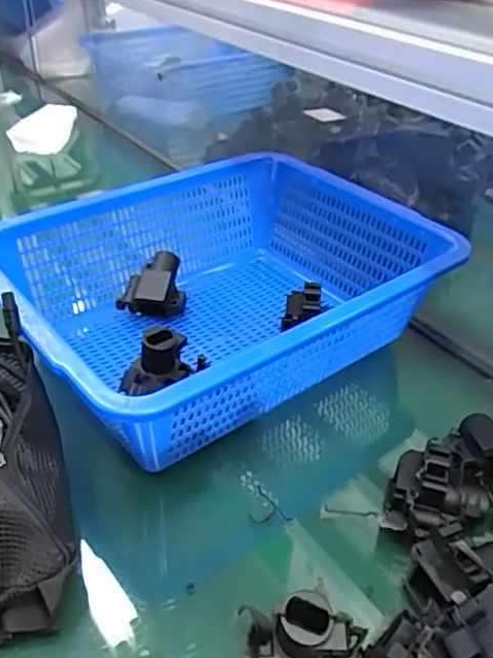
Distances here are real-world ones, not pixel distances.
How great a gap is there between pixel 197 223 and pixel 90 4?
808 mm

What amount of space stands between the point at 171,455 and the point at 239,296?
0.304 m

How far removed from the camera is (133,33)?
4.183ft

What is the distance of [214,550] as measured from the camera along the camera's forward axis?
0.552 m

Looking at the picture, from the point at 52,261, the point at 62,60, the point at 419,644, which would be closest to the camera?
the point at 419,644

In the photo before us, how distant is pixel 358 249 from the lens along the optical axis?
68.3 cm

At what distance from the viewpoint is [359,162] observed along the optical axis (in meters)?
0.827

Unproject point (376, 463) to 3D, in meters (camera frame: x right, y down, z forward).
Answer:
(0.149, 0.154, 0.676)

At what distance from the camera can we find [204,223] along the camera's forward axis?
72.3 centimetres

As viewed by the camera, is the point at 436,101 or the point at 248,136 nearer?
the point at 436,101

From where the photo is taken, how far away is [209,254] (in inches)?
28.98

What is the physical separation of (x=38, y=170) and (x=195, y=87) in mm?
730

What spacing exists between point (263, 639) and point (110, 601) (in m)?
0.868

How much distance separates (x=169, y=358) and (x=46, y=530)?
0.190 metres

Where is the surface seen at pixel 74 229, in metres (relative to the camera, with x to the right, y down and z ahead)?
(-0.180, -0.104, 0.625)

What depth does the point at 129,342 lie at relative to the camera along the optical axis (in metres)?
0.652

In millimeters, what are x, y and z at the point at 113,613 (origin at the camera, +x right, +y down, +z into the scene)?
(-256, 549, 1116)

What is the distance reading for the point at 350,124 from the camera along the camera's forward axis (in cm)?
89.3

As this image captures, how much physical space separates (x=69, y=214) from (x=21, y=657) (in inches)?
15.99

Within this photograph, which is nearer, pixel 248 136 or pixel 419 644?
pixel 419 644

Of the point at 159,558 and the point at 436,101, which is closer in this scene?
the point at 436,101

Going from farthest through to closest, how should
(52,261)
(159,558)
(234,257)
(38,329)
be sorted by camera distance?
(234,257) → (52,261) → (159,558) → (38,329)

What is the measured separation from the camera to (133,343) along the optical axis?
652 millimetres
